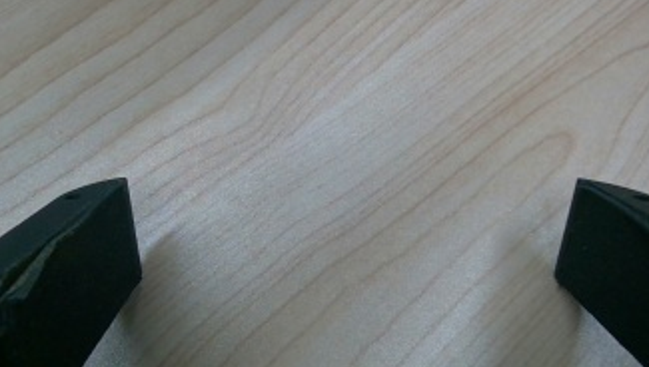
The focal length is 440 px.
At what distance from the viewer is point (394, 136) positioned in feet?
0.450

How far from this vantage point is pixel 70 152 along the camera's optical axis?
0.425 feet

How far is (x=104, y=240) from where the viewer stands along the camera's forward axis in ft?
0.266

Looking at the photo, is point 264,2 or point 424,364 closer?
point 424,364

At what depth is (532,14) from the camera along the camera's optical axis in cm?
16.0

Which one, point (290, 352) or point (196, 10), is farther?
point (196, 10)

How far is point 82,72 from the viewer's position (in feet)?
0.466

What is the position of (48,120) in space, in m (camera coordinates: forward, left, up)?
(0.134, 0.087, 0.020)

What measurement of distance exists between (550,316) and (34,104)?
0.544ft

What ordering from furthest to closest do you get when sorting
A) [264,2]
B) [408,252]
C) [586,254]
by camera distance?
[264,2] → [408,252] → [586,254]

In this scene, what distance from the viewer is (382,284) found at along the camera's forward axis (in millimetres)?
118

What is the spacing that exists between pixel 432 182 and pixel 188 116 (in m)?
0.079

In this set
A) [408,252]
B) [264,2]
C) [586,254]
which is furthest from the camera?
[264,2]

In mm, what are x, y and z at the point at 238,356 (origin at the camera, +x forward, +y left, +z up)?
(109, 22, -44)

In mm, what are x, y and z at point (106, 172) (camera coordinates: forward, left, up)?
(129, 66, 3)

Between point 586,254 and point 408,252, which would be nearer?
point 586,254

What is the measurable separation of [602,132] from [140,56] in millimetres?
154

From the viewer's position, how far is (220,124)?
5.39 inches

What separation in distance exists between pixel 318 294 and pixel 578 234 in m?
0.063

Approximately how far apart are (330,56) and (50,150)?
0.094 metres

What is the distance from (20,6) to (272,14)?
91 mm

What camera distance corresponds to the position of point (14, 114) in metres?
0.134

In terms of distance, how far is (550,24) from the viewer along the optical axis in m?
0.159
